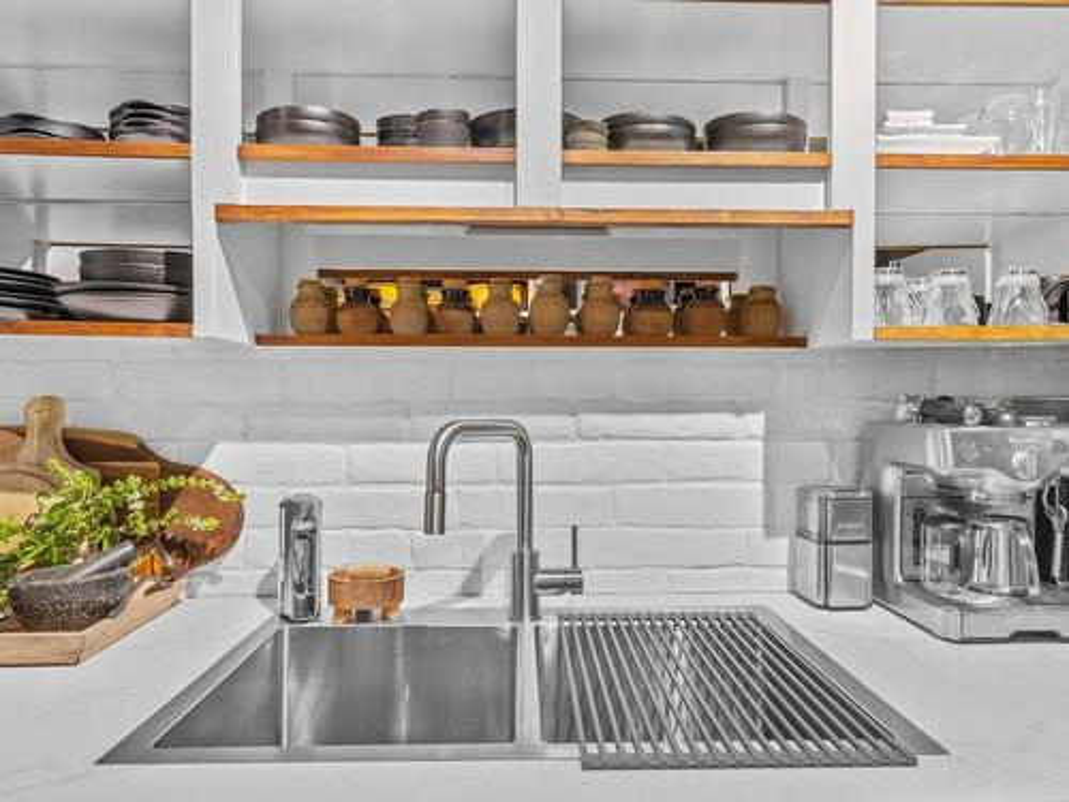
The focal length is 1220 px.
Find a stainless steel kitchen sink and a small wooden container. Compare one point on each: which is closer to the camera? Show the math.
Stainless steel kitchen sink: pixel (531, 698), depth ≈ 129.1 cm
Small wooden container: pixel (364, 591), depth ≈ 146.4 cm
Depths: 129.1 < 146.4
Answer: stainless steel kitchen sink
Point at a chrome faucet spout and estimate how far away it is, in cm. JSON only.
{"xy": [522, 505], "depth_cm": 148.9}
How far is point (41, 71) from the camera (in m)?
1.534
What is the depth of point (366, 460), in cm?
161.1
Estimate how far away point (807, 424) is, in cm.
163.5
